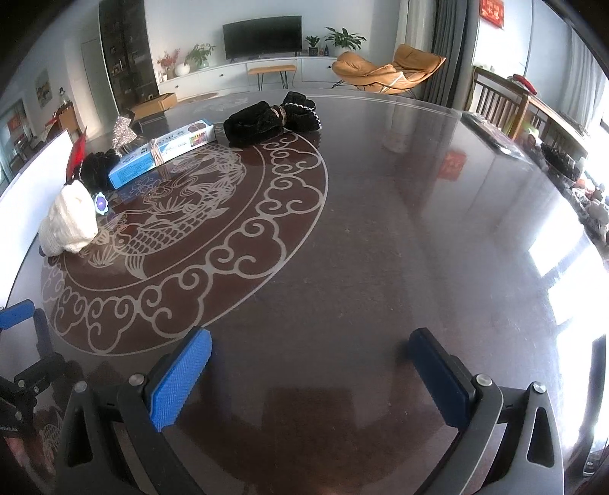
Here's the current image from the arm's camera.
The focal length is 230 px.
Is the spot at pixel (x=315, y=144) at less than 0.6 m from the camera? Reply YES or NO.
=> YES
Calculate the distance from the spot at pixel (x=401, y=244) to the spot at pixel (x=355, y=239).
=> Measured in 3D, the distance from the spot at pixel (x=401, y=244) to the spot at pixel (x=355, y=239) is 0.035 m.
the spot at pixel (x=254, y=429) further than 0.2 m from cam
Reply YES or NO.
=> NO
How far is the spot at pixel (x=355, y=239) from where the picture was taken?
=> Looking through the camera, the spot at pixel (x=355, y=239) is about 0.167 m away.
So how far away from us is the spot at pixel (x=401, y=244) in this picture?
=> The camera sees the spot at pixel (x=401, y=244) at a depth of 0.164 m.
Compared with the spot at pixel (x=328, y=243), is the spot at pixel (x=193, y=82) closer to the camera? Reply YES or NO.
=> NO
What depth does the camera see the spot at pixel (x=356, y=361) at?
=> The spot at pixel (x=356, y=361) appears at a camera distance of 0.118 m.
